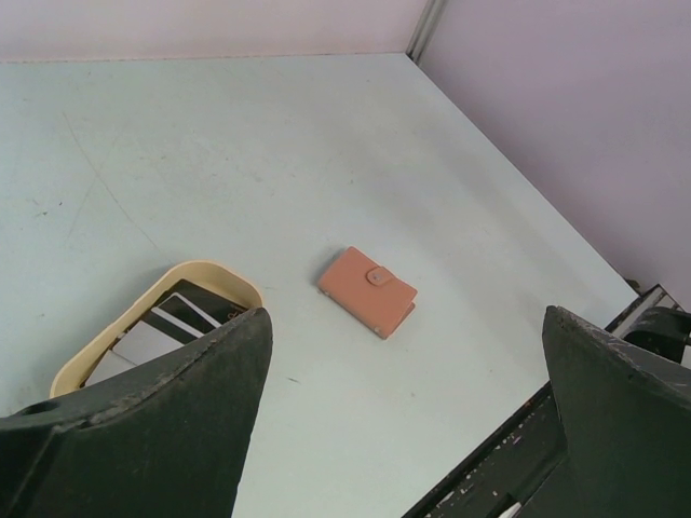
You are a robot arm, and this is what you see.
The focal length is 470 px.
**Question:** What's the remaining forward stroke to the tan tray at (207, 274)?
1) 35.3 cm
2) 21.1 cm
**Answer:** 2

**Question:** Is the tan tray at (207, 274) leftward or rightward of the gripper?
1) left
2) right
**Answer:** 1

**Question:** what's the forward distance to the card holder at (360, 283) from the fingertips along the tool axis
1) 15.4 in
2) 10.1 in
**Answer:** 2

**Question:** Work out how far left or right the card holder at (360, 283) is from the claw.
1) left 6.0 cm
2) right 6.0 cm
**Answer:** 1

